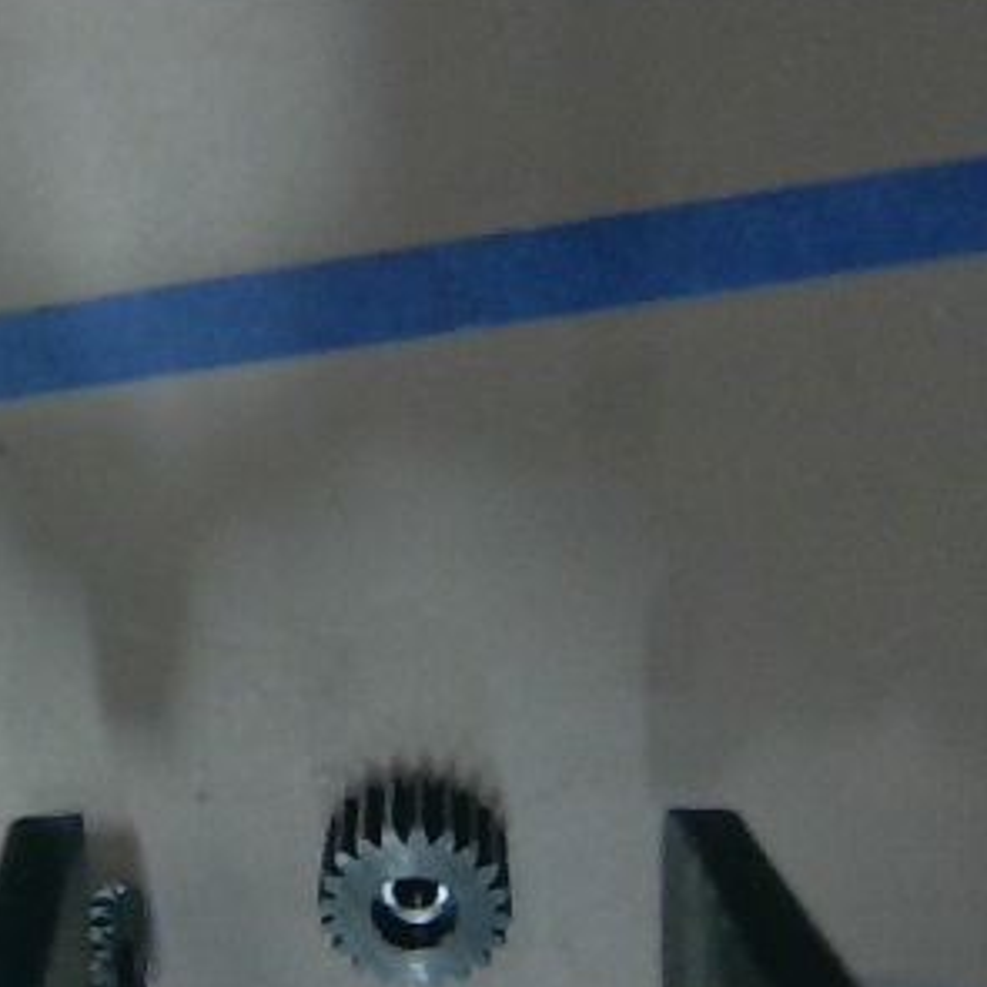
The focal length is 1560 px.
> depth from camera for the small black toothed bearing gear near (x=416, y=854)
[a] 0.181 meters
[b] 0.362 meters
a
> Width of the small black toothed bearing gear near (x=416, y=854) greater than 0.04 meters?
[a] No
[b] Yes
a
